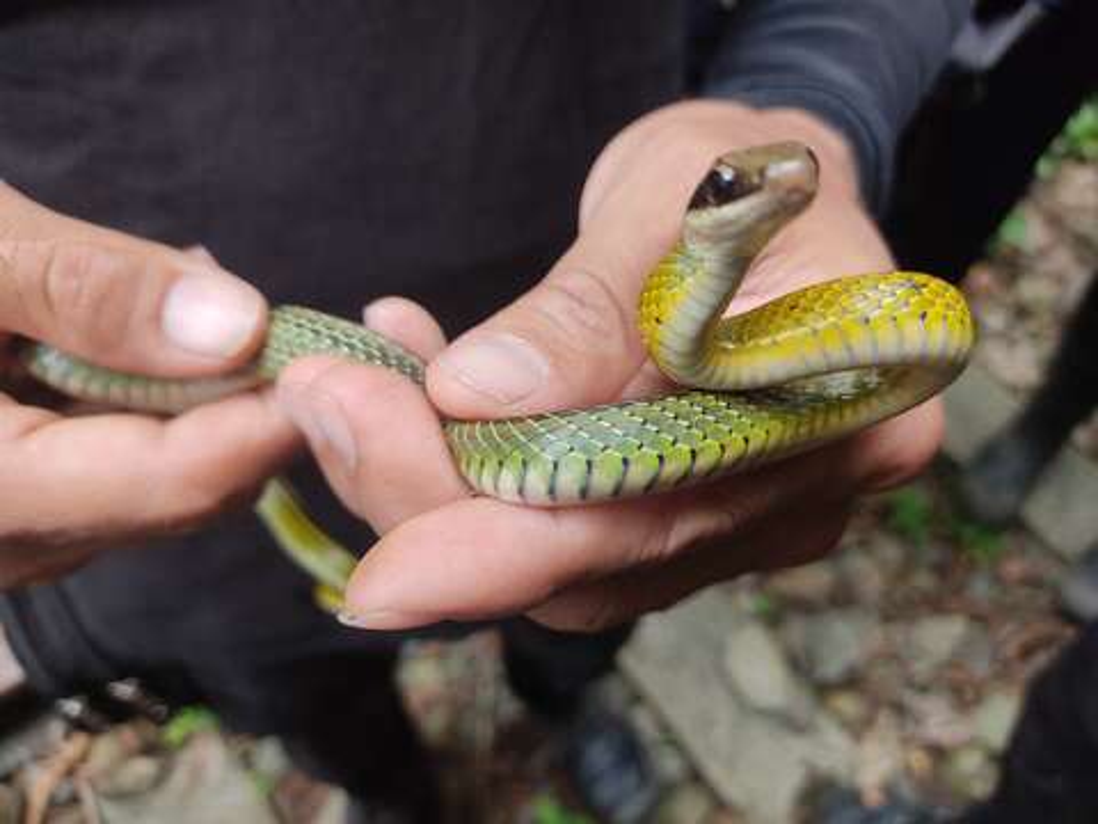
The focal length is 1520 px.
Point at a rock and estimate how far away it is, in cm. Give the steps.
Pixel: (765, 674)
Edges: (733, 628), (801, 724)
Size in pixels = √((801 − 733)² + (724 − 628)²) = 118 px
Real size ≈ 10.0 cm
Depth = focal length × real size / size in pixels = 1520 × 10.0 / 118 = 128.8 cm
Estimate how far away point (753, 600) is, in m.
1.35
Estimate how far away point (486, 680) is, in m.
1.37
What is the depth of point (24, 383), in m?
0.87
